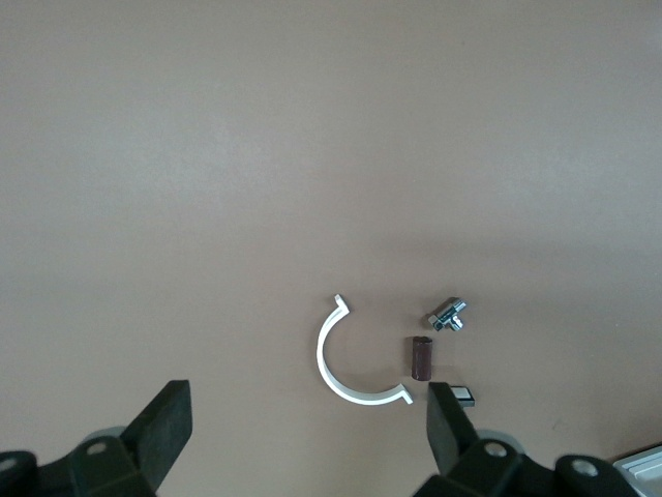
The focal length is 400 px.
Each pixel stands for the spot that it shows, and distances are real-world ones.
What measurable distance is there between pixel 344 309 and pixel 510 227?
0.28m

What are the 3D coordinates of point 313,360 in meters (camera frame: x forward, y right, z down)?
(0.623, -0.032, 0.167)

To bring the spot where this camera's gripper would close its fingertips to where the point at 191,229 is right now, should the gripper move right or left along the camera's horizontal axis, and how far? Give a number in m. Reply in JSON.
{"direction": "left", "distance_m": 0.201}

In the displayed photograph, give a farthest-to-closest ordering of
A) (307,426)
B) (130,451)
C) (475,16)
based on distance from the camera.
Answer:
(307,426) → (475,16) → (130,451)

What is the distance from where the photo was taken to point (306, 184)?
586mm

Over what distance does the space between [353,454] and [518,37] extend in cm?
67.4

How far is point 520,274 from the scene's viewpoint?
608 millimetres

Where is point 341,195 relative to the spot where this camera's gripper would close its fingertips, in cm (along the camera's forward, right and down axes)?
(42.4, 2.1, -14.7)

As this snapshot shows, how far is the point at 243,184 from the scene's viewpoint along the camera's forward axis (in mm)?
585

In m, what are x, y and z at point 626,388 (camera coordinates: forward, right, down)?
(0.635, 0.467, 0.217)

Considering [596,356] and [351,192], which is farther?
[596,356]

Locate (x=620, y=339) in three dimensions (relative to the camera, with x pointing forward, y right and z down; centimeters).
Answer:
(62.4, 44.9, 13.5)

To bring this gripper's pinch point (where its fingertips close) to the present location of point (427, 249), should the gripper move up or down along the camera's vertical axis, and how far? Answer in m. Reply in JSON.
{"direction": "up", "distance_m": 0.068}

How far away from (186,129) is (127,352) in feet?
1.15

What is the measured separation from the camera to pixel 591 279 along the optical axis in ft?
2.00

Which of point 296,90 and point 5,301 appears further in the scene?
point 5,301

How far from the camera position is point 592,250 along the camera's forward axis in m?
0.60

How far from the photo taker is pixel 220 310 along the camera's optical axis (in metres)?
0.61

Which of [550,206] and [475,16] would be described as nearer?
[475,16]

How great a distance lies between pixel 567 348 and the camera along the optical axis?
62.5 centimetres

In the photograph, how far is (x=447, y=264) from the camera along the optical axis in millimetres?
604

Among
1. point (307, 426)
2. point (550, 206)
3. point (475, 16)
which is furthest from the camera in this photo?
point (307, 426)

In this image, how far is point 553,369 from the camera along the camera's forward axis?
2.065 ft

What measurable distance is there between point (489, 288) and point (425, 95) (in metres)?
0.30

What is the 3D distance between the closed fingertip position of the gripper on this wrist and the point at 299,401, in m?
0.50

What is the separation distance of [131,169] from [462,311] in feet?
1.76

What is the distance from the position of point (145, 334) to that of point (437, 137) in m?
0.53
